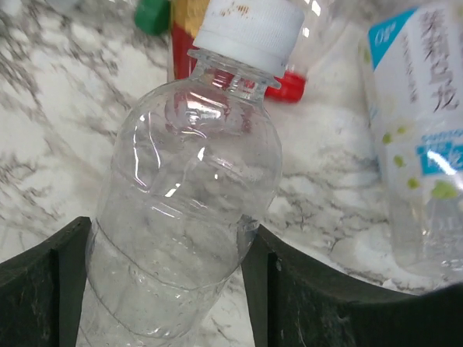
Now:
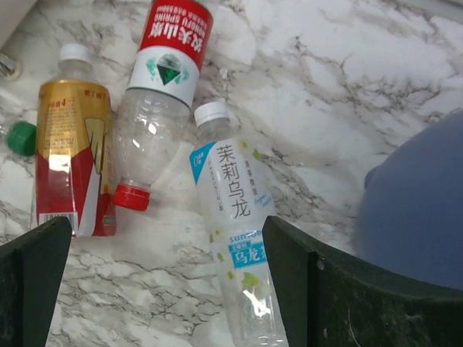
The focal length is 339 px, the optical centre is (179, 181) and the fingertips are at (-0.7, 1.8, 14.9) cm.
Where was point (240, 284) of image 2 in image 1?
[428, 194]
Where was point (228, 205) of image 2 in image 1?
[425, 94]
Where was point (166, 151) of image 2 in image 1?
[322, 33]
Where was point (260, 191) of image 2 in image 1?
out of view
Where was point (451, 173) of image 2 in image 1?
out of view
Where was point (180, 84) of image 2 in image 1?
out of view
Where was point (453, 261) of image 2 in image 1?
out of view
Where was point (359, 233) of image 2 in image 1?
out of view
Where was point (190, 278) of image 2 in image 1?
[337, 187]
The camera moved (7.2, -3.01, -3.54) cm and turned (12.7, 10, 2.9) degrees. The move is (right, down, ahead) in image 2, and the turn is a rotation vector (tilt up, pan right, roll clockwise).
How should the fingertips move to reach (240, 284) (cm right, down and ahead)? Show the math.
Match in image 1: (428, 194)
Lens distortion: small
Without the rotation = (428, 194) rotated by (-12.7, -10, -2.9) degrees = (354, 255)
Disparity in x = 354 - 240 = 114 px
Pixels from centre = 354 - 179 = 175 px
Depth = (focal length * move right - pixels from centre * move ahead) / disparity = (339 * 7.2 - 175 * (-3.54)) / 114 = (2440.8 - (-619.5)) / 114 = 3060.3 / 114 = 26.8 cm
Right of the camera = (x - centre x) * depth / focal length = (240 - 179) * 26.8 / 339 = 4.8 cm
Down from the camera = (y - centre y) * depth / focal length = (284 - 181) * 26.8 / 339 = 8.1 cm
From the fingertips = (right, down, depth) - fingertips = (4.8, 8.1, 26.8) - (-0.7, 1.8, 14.9) = (5.5, 6.3, 11.9) cm
Between the fingers? no
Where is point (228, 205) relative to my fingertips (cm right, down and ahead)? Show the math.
Match in image 1: (425, 94)
Lens distortion: small
Without the rotation = (425, 94) rotated by (-12.7, -10, -2.9) degrees = (336, 166)
Disparity in x = 336 - 228 = 108 px
Pixels from centre = 336 - 179 = 157 px
Depth = (focal length * move right - pixels from centre * move ahead) / disparity = (339 * 7.2 - 157 * (-3.54)) / 108 = (2440.8 - (-555.78)) / 108 = 2996.58 / 108 = 27.7 cm
Right of the camera = (x - centre x) * depth / focal length = (228 - 179) * 27.7 / 339 = 4.0 cm
Down from the camera = (y - centre y) * depth / focal length = (205 - 181) * 27.7 / 339 = 2.0 cm
From the fingertips = (right, down, depth) - fingertips = (4.0, 2.0, 27.7) - (-0.7, 1.8, 14.9) = (4.7, 0.2, 12.8) cm
Between the fingers? no
